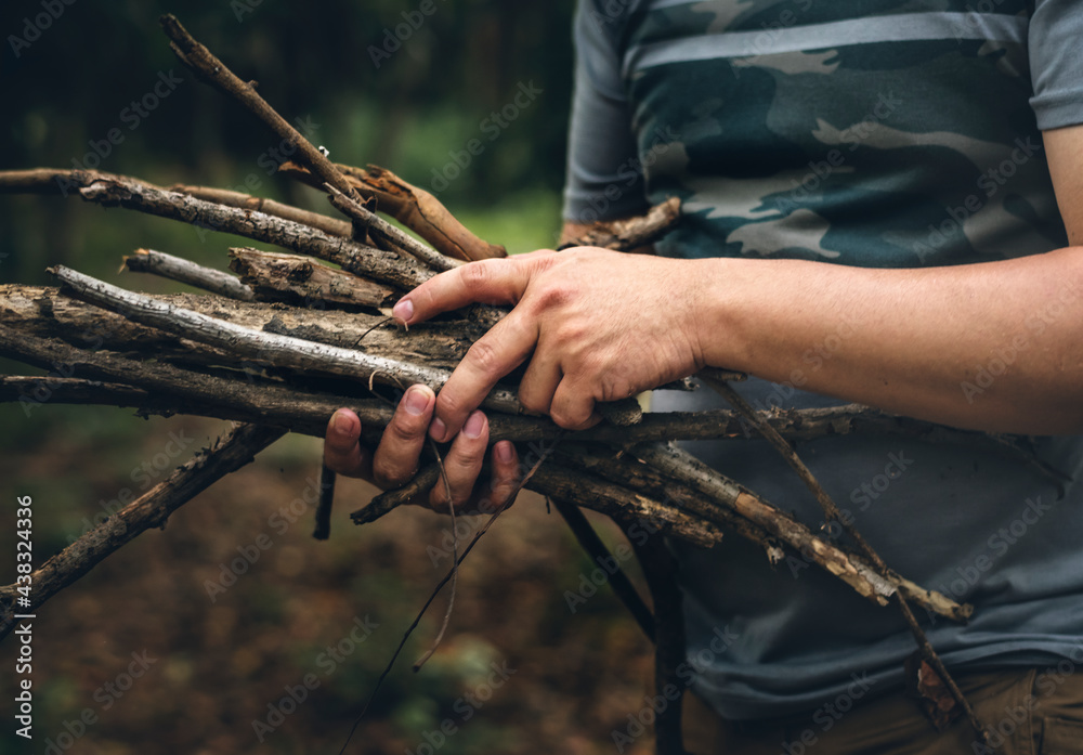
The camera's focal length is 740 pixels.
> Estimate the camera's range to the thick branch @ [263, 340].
381 millimetres
